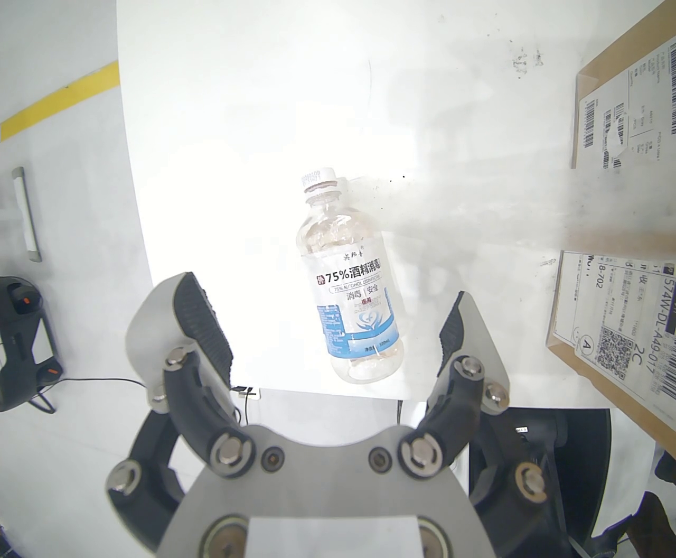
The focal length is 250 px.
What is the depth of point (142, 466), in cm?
6.8
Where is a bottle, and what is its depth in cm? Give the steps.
Pixel: (341, 249)
Edge pixels: (318, 169), (379, 379)
Apparent size = sqrt((379 - 318)**2 + (379 - 169)**2) = 219 px
Real size ~ 17.6 cm
Distance = focal length * real size / apparent size = 250 * 17.6 / 219 = 20.1 cm
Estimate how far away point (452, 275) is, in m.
0.235
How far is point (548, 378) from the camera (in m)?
0.234
